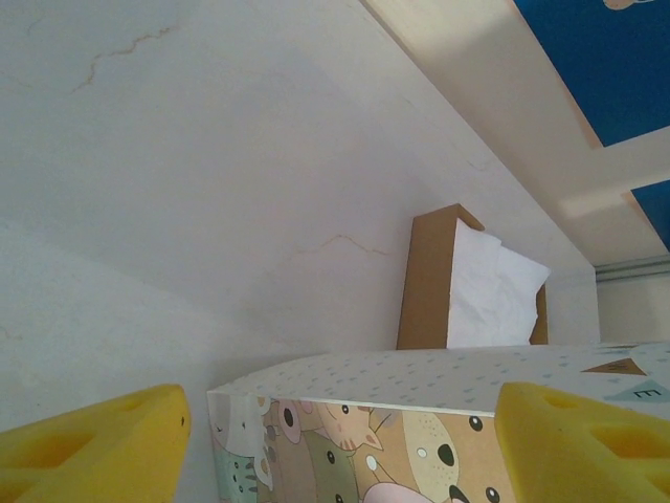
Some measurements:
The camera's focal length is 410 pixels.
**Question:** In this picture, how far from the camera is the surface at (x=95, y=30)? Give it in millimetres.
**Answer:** 265 millimetres

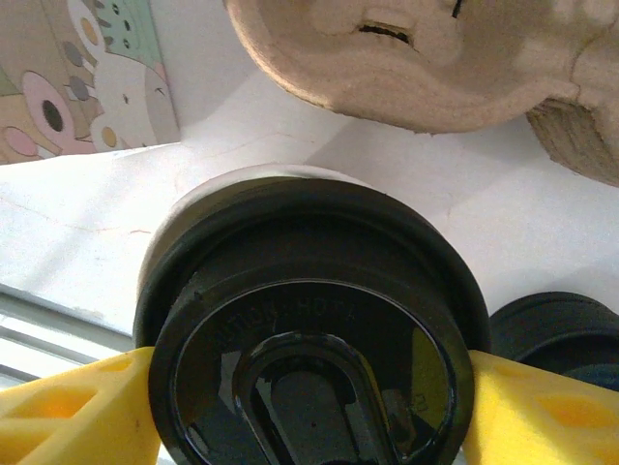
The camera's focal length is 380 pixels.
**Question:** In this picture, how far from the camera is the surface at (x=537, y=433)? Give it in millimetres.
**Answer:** 60 millimetres

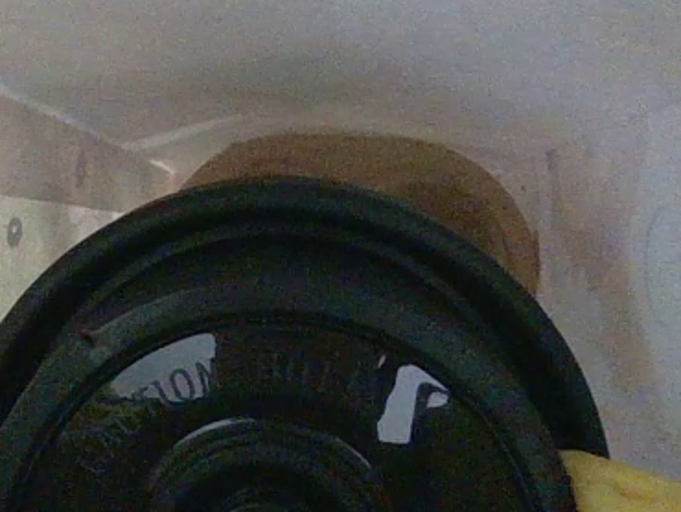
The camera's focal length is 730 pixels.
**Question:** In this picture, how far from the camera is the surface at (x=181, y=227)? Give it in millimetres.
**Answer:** 82 millimetres

